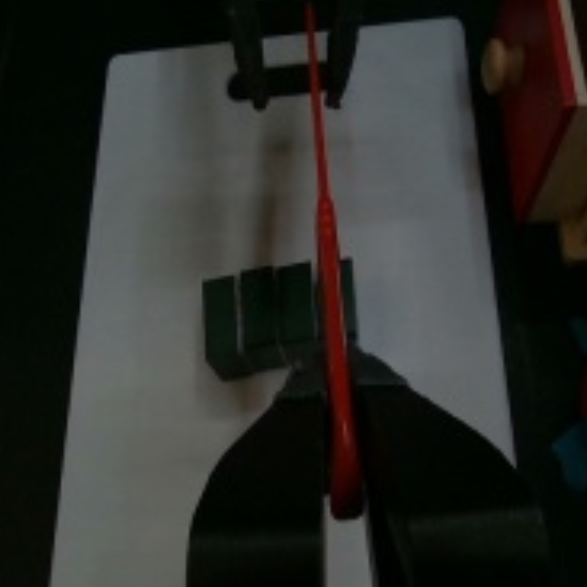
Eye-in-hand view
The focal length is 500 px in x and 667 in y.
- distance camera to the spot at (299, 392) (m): 0.106
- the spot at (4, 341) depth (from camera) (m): 0.335
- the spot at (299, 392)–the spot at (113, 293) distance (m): 0.257
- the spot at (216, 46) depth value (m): 0.386
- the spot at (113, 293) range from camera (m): 0.334
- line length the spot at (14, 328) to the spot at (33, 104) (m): 0.139
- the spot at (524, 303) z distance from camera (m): 0.299
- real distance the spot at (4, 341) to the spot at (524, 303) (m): 0.333
